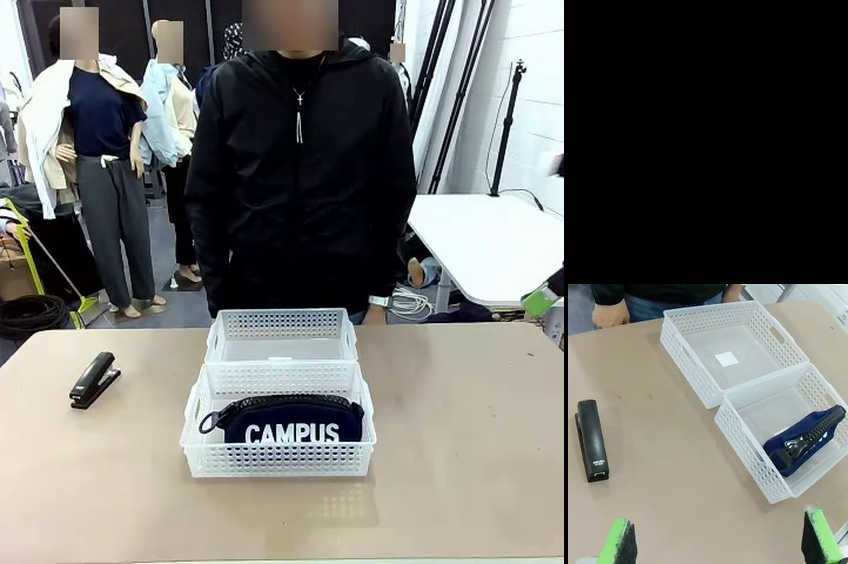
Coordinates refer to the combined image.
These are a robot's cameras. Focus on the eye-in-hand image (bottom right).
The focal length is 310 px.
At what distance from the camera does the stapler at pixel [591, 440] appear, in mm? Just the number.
420
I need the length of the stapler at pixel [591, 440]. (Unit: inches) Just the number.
4.7
